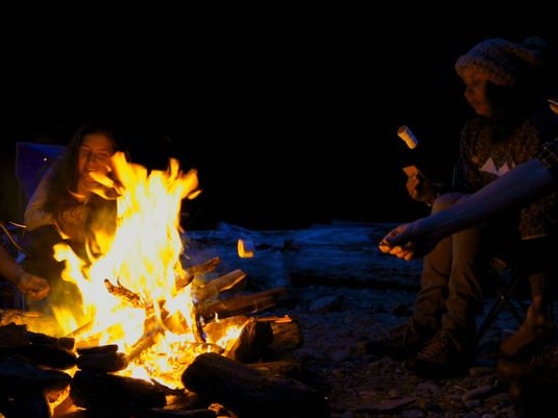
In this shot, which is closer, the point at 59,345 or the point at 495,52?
the point at 59,345

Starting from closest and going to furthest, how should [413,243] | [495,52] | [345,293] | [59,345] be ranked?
1. [413,243]
2. [59,345]
3. [495,52]
4. [345,293]

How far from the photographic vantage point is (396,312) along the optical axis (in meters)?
5.72

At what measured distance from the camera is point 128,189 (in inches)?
174

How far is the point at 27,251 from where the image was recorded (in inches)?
198

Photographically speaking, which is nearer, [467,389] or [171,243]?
[467,389]

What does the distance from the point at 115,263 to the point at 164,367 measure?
811 mm

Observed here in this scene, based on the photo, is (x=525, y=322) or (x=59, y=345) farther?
(x=525, y=322)

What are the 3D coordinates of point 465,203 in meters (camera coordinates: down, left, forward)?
(-0.02, -0.70, 2.54)

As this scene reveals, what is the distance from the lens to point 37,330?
156 inches

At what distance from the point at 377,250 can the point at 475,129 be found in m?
2.60

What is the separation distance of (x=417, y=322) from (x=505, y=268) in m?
0.68

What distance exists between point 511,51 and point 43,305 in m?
3.65

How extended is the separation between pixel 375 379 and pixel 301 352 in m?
0.72

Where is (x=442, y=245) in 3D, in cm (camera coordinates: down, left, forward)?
(20, -92, 383)

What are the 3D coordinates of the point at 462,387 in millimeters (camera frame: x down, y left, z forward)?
(889, -917, 3424)

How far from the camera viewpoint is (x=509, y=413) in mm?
2936

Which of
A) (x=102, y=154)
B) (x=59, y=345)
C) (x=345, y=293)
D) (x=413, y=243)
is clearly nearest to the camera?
(x=413, y=243)

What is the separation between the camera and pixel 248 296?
14.7 feet

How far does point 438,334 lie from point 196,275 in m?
1.76

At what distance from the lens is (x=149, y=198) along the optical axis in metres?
4.32

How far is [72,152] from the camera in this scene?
4.98 metres

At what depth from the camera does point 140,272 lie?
406cm
